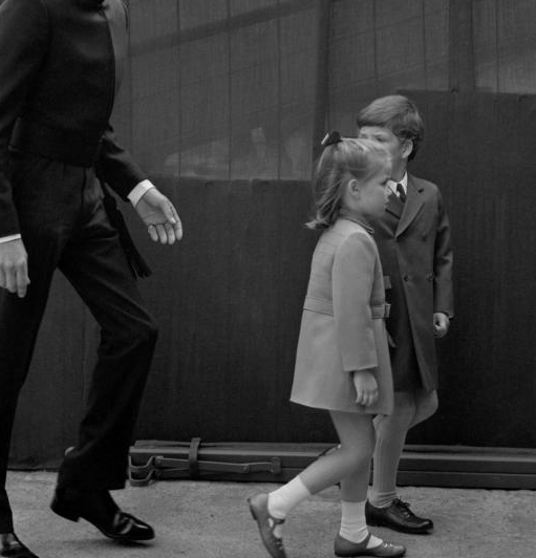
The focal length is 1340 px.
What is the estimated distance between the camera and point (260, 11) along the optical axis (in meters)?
4.35

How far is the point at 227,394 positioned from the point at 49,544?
3.14 feet

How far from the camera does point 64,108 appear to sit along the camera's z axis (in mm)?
3494

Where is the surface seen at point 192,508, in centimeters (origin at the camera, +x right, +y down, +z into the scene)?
(-23, 69, 406)

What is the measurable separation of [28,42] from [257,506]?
1335mm

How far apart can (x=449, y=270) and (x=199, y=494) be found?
1.04 metres

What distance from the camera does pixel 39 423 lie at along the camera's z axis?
445cm

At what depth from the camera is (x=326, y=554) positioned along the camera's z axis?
3626mm

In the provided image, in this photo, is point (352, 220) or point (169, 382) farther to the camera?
point (169, 382)

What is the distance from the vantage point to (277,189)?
437 centimetres

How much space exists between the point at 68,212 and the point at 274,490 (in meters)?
1.05

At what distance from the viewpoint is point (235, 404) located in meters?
4.42

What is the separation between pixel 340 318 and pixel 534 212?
41.2 inches

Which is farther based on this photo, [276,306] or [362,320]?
[276,306]

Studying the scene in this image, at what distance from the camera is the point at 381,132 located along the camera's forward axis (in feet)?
12.7

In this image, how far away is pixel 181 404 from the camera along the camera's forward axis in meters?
4.45

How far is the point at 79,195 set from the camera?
3.54 meters

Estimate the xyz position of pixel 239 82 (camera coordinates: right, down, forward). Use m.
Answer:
(-0.09, -0.65, 4.37)

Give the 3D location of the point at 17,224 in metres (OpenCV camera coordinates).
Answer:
(-0.63, -0.13, 3.34)

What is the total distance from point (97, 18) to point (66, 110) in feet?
0.89

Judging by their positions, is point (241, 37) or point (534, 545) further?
point (241, 37)
